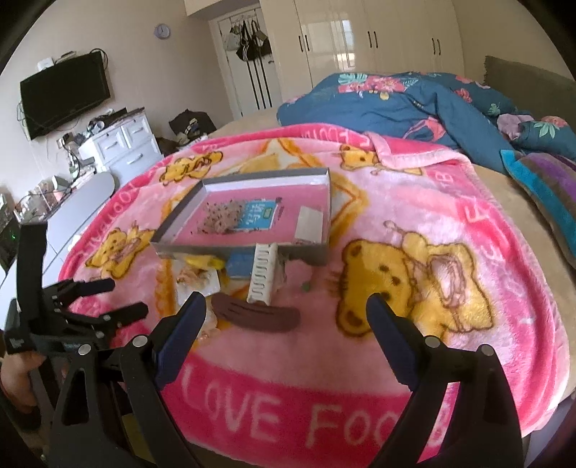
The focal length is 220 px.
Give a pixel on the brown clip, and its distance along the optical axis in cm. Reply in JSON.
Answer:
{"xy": [256, 317], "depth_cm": 23.4}

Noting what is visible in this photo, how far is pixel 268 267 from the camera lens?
25.2cm

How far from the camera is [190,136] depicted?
1.818 metres

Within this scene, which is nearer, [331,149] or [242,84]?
[331,149]

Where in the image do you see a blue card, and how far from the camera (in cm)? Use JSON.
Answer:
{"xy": [242, 265], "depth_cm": 28.2}

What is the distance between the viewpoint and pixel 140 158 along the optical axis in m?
1.298

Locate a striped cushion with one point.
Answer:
(547, 194)

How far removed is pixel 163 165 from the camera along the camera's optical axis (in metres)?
0.677

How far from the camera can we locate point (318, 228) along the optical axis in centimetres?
33.0

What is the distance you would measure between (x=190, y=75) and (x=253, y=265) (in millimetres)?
2951

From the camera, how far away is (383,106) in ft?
1.652

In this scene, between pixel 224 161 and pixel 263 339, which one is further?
pixel 224 161

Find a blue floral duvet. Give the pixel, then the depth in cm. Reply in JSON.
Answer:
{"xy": [396, 104], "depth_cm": 49.2}

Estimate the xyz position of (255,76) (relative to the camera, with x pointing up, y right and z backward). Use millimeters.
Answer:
(2409, -462, -2670)

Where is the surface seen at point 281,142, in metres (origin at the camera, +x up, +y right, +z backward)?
(0.284, -0.015, -0.623)

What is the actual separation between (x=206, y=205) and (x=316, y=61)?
2.512 meters

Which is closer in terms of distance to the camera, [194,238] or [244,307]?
[244,307]

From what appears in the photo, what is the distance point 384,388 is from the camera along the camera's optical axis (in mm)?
153

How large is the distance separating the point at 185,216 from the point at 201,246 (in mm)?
166

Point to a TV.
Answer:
(65,99)

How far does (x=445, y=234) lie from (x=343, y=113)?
44.8cm

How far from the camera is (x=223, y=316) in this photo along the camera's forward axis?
0.768 ft

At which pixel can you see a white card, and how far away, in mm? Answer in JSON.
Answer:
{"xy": [310, 223], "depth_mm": 333}
